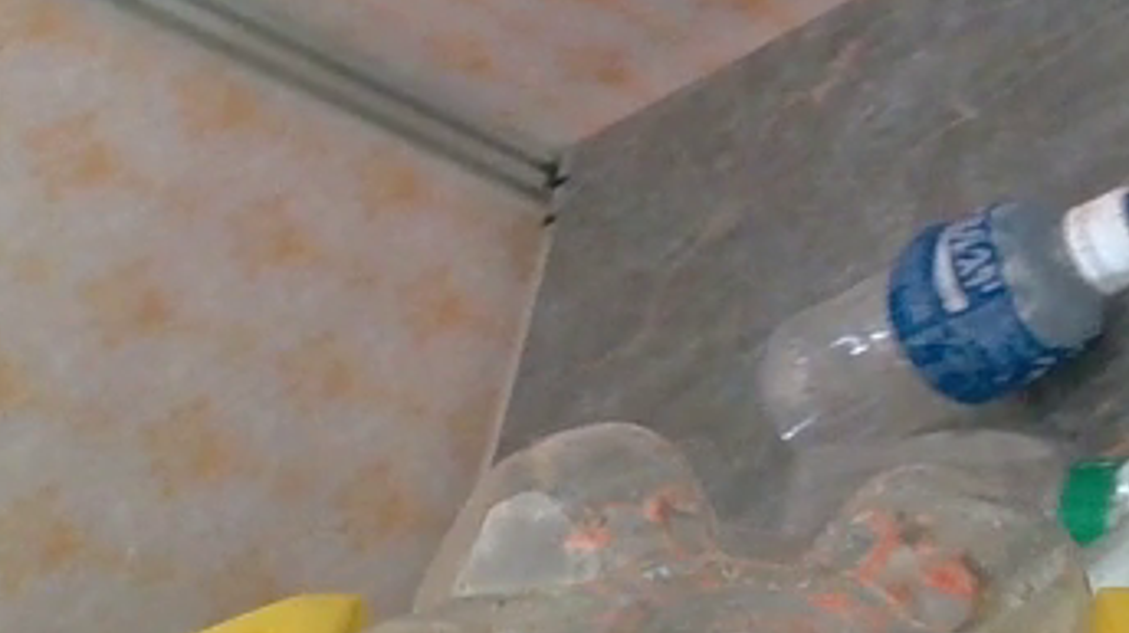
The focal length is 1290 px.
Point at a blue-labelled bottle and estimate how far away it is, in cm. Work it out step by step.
Location: (996, 293)
Endpoints: (918, 236), (1010, 392)
Size in pixels = sqrt((1010 - 918)**2 + (392 - 236)**2) = 181 px
Actual size ~ 6.2 cm
Depth = focal length * actual size / size in pixels = 1290 * 6.2 / 181 = 44.2 cm
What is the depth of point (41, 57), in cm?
76.8
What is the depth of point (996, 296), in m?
0.427
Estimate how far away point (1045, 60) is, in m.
0.538
